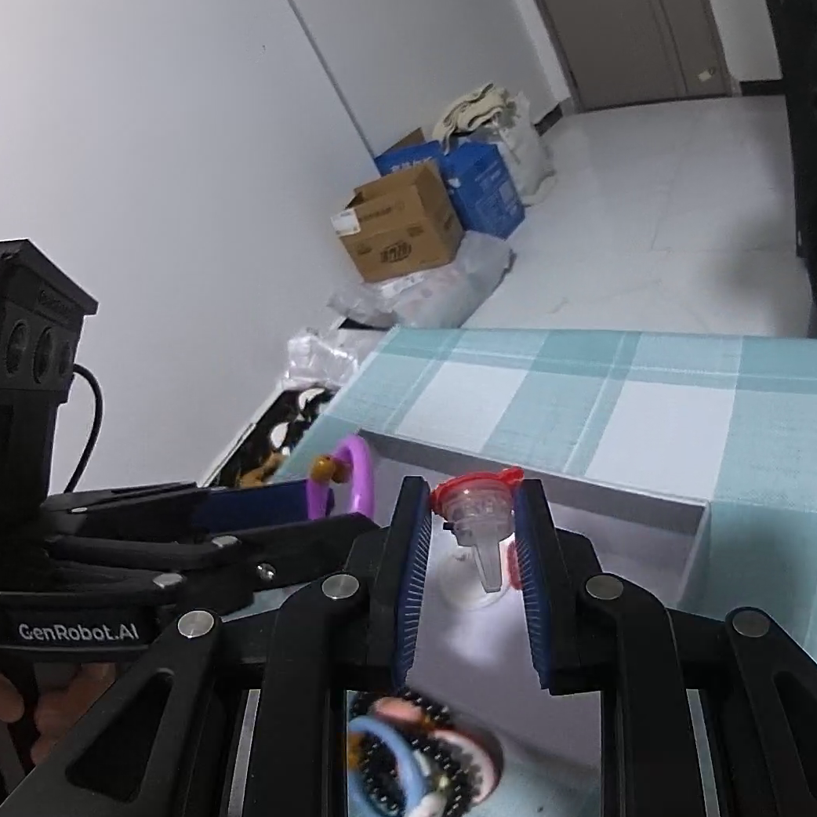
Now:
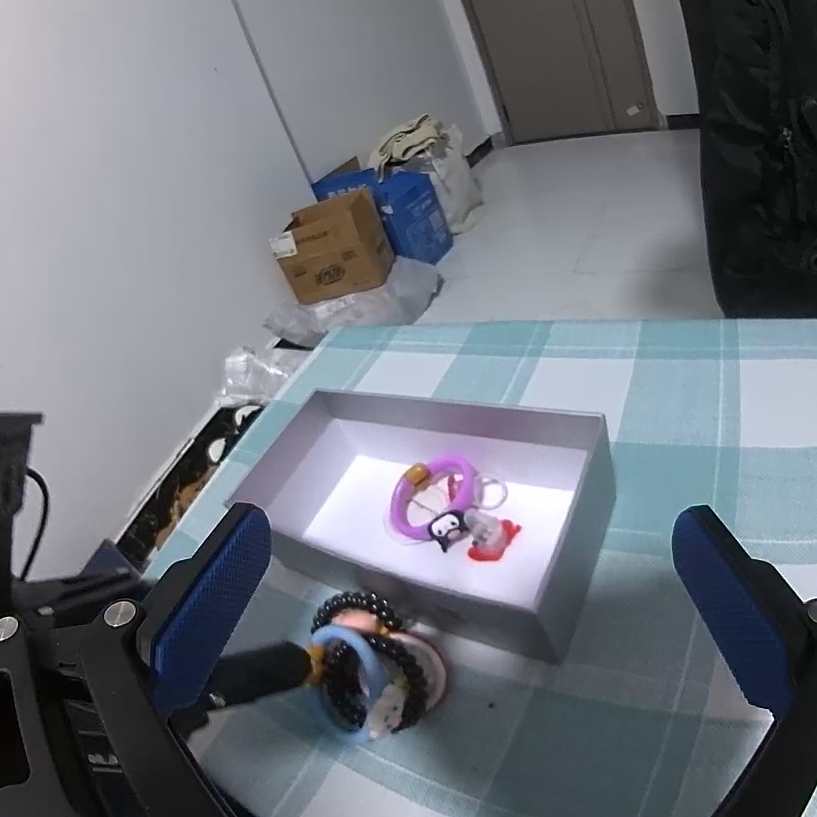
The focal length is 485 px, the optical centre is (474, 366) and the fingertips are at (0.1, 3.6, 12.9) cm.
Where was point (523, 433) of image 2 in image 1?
[607, 509]
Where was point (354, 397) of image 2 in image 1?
[404, 442]
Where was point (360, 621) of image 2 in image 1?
[401, 711]
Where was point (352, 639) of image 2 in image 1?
[390, 737]
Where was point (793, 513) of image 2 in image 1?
out of view
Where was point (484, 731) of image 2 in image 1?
out of view
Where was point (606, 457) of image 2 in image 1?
[707, 539]
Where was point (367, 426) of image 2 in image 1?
[421, 469]
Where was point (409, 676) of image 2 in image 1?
[451, 781]
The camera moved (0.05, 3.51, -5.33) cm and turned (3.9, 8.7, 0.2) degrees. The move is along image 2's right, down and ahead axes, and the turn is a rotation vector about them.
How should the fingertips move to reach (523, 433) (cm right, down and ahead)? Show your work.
Match in image 1: (607, 509)
Lens distortion: small
Without the rotation = (607, 509) rotated by (-3.9, -8.7, -0.2) degrees = (533, 541)
Shift in y = 541 - 433 = 108 px
Pixels from centre = 541 - 366 = 175 px
Depth = (focal length · move down - pixels from centre · move ahead) / shift = (485 · 3.51 - 175 · (-5.33)) / 108 = (1702.35 - (-932.75)) / 108 = 2635.1 / 108 = 24.4 cm
Right of the camera = (x - centre x) · depth / focal length = (523 - 474) · 24.4 / 485 = 2.5 cm
Down from the camera = (y - centre y) · depth / focal length = (433 - 366) · 24.4 / 485 = 3.4 cm
From the fingertips = (right, down, depth) - fingertips = (2.5, 3.4, 24.4) - (0.1, 3.6, 12.9) = (2.4, -0.2, 11.5) cm
Would closing now pinch that exact spot? no
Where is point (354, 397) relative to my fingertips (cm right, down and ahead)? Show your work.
Match in image 1: (404, 442)
Lens distortion: small
Without the rotation = (404, 442) rotated by (-3.9, -8.7, -0.2) degrees = (325, 480)
Shift in y = 480 - 397 = 83 px
Pixels from centre = 480 - 366 = 114 px
Depth = (focal length · move down - pixels from centre · move ahead) / shift = (485 · 3.51 - 114 · (-5.33)) / 83 = (1702.35 - (-607.62)) / 83 = 2309.97 / 83 = 27.8 cm
Right of the camera = (x - centre x) · depth / focal length = (354 - 474) · 27.8 / 485 = -6.9 cm
Down from the camera = (y - centre y) · depth / focal length = (397 - 366) · 27.8 / 485 = 1.8 cm
From the fingertips = (right, down, depth) - fingertips = (-6.9, 1.8, 27.8) - (0.1, 3.6, 12.9) = (-7.0, -1.8, 14.9) cm
Would closing now pinch that exact spot? no
